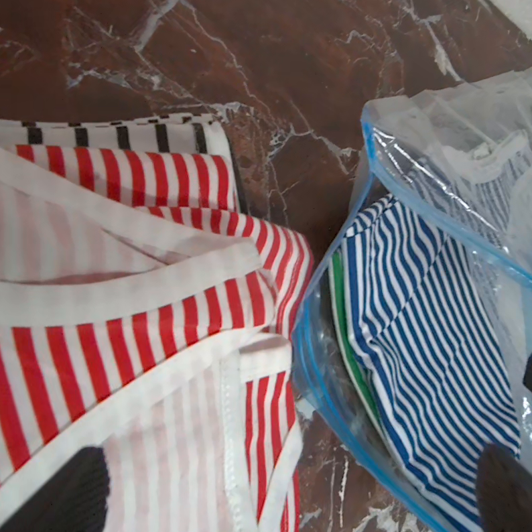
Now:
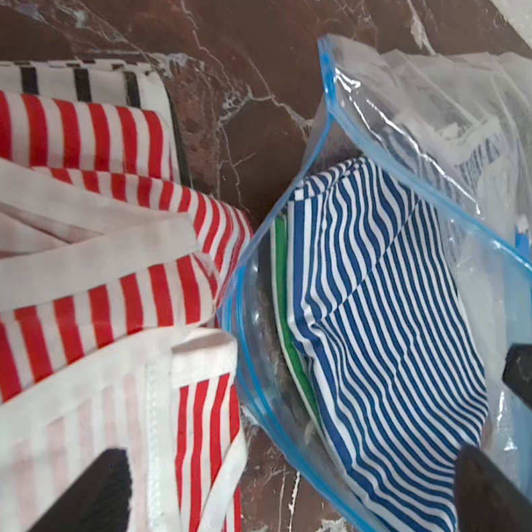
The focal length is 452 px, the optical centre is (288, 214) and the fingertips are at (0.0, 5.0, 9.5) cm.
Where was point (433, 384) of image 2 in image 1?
[475, 389]
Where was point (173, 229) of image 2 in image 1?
[242, 251]
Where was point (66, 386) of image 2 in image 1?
[165, 376]
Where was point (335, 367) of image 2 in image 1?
[391, 376]
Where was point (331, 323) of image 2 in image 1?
[385, 338]
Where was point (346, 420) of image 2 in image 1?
[402, 421]
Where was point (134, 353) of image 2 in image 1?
[213, 351]
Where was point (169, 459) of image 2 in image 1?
[240, 441]
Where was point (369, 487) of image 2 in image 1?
[425, 478]
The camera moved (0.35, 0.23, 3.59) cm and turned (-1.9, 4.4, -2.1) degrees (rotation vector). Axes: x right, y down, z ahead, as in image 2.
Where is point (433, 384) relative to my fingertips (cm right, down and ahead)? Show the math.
In image 1: (475, 389)
Lens distortion: small, but non-square pixels can throw off triangulation
Depth ~ 30.1 cm
Right of the camera ~ 9.7 cm
Down from the camera ~ 10.6 cm
Offset = (right, down, depth) - fingertips = (9.7, 10.6, 30.1) - (0.0, 5.0, 9.5) = (9.7, 5.6, 20.6) cm
If I closed now, would that point be between the fingertips? no
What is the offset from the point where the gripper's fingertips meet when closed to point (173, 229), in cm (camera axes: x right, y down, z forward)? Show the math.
In image 1: (242, 251)
Lens distortion: small
Corrected for the turn = (242, 251) rotated by (1.9, -4.4, 2.1) degrees = (206, 234)
Disparity in x = 206 - 173 = 33 px
Pixels from centre = 206 - 288 = -82 px
Depth = (focal length * move right - pixels from centre * move ahead) / disparity = (452 * 0.35 - (-82) * 3.59) / 33 = (158.2 - (-294.38)) / 33 = 452.58 / 33 = 13.7 cm
Right of the camera = (x - centre x) * depth / focal length = (173 - 288) * 13.7 / 452 = -3.5 cm
Down from the camera = (y - centre y) * depth / focal length = (229 - 214) * 13.7 / 452 = 0.5 cm
Offset = (right, down, depth) - fingertips = (-3.5, 0.5, 13.7) - (0.0, 5.0, 9.5) = (-3.5, -4.5, 4.2) cm
If I closed now, would that point be between the fingertips? no
